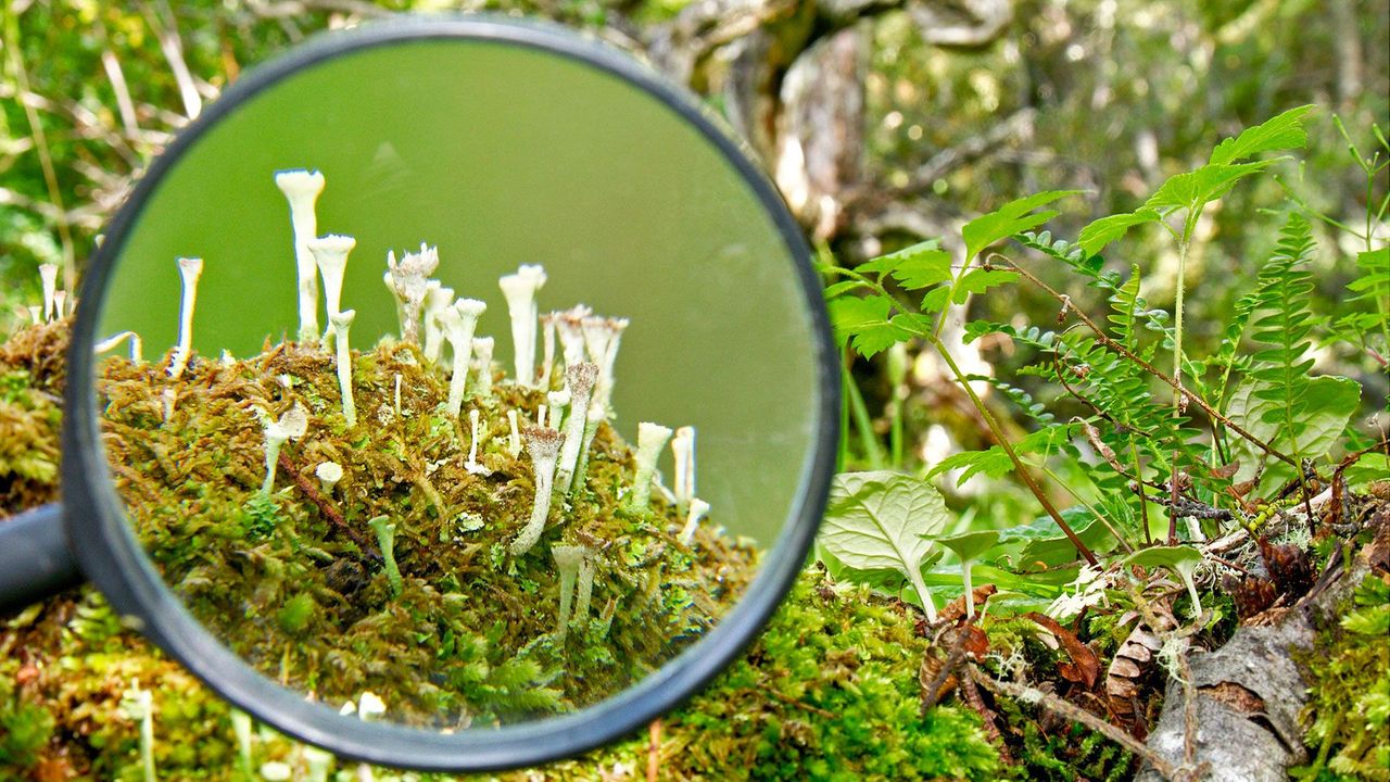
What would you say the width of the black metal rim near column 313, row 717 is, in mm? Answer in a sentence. In reality, the black metal rim near column 313, row 717 is 93 millimetres wide.
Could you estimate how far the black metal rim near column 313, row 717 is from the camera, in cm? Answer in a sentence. The black metal rim near column 313, row 717 lies at roughly 13.4 centimetres from the camera.
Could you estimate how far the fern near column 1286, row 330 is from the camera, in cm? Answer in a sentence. Relative to the camera, the fern near column 1286, row 330 sits at a depth of 16.6 centimetres.
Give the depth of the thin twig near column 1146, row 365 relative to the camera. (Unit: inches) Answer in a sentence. The thin twig near column 1146, row 365 appears at a camera distance of 6.8 inches.
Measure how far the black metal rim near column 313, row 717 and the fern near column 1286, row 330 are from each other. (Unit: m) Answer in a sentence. distance from the black metal rim near column 313, row 717 to the fern near column 1286, row 330 is roughly 0.152 metres
